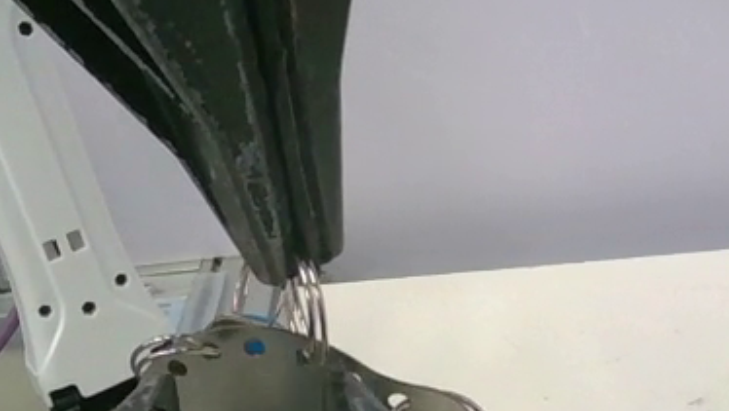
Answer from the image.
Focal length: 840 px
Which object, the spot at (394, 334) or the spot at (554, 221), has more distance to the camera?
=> the spot at (554, 221)
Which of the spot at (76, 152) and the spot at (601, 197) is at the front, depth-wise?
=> the spot at (76, 152)
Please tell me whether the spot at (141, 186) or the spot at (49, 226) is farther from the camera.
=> the spot at (141, 186)
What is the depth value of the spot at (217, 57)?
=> 10.7cm
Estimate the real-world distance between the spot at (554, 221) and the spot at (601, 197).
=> 4.0cm
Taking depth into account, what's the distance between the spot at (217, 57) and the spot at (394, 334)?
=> 50.8cm
